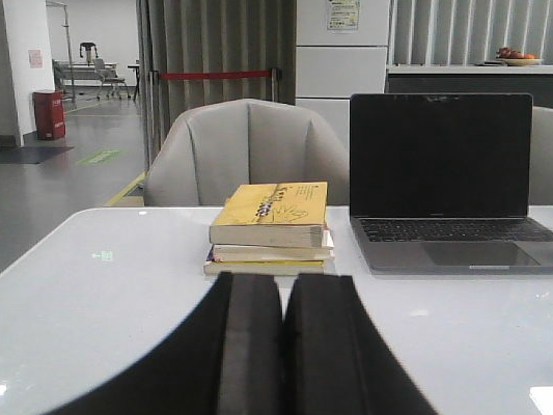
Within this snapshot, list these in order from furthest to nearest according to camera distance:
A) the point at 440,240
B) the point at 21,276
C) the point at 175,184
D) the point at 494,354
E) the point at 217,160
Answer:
the point at 217,160, the point at 175,184, the point at 440,240, the point at 21,276, the point at 494,354

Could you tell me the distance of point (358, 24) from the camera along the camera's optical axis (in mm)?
3062

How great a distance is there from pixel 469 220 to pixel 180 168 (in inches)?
23.89

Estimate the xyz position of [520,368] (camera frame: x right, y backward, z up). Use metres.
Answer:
(0.219, -0.460, -0.145)

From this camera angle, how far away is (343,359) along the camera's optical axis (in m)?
0.083

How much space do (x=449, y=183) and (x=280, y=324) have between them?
793 millimetres

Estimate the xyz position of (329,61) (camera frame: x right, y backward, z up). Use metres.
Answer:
(0.330, -3.146, 0.908)

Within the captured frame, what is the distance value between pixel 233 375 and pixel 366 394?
2.0cm

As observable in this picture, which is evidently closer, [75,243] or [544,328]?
[544,328]

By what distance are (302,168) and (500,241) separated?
54.2cm

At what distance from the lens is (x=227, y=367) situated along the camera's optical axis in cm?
8.2

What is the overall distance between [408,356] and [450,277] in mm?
191

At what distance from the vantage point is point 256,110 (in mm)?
1206

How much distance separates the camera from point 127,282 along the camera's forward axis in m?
0.633

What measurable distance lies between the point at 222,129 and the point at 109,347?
75.2 cm

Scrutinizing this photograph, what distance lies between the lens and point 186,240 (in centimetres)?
77.0

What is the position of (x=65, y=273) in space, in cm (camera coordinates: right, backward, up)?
(-26.8, -66.0, -8.4)

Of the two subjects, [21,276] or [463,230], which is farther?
[463,230]

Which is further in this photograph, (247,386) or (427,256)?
(427,256)

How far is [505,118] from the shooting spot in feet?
2.693

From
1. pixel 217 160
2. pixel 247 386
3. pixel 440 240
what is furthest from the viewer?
pixel 217 160

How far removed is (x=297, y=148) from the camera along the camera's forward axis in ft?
3.882

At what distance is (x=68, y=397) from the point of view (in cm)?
42.6
